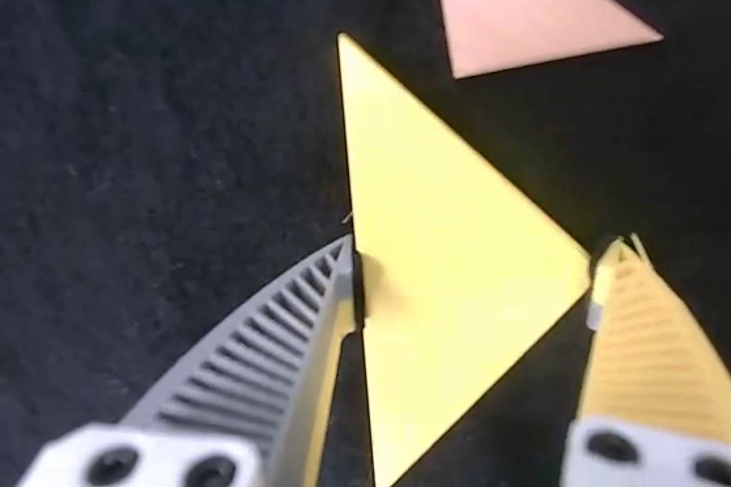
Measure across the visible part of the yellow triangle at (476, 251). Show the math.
Actual size ≈ 3.9 cm
Endpoints: (363, 261), (577, 243)
Apparent size = √((577 − 363)² + (261 − 243)²) = 215 px
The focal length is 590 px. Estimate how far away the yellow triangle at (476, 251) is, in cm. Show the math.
Depth = focal length × actual size / apparent size = 590 × 3.9 / 215 = 10.7 cm
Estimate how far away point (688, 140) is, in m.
0.11
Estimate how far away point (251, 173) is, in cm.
11.6
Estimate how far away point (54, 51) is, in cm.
11.1
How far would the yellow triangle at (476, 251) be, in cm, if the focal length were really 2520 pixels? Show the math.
Depth = focal length × actual size / apparent size = 2520 × 3.9 / 215 = 45.7 cm
